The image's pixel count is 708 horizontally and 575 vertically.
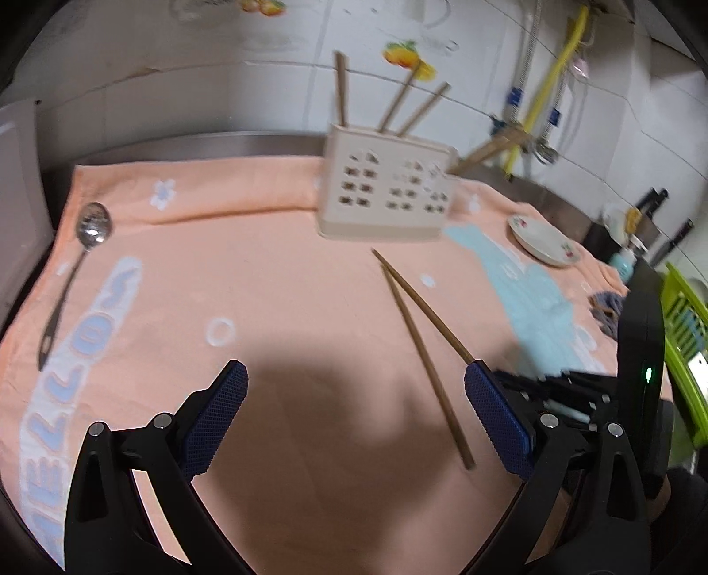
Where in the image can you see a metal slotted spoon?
(88, 245)

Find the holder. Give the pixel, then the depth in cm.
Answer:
[385, 195], 32.9 cm

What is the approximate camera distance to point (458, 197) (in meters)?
0.493

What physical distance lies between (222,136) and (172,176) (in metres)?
0.090

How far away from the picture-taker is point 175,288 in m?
0.229

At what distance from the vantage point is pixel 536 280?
39.0 centimetres

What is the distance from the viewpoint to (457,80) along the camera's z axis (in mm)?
359

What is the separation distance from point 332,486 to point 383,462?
0.038 m

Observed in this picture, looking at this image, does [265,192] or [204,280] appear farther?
[265,192]

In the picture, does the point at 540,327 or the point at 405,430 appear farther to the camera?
the point at 540,327

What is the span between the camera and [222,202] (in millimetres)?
332

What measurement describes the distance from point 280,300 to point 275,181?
194 mm

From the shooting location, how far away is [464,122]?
423 millimetres

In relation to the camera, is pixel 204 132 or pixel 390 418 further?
pixel 204 132

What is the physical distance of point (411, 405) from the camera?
18.9cm

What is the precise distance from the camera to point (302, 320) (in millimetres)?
235

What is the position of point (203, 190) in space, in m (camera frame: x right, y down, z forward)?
(-0.211, -0.132, 0.318)

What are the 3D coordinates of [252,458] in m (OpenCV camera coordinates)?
(-0.065, 0.107, 0.136)

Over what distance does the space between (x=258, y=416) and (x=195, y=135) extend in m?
0.358
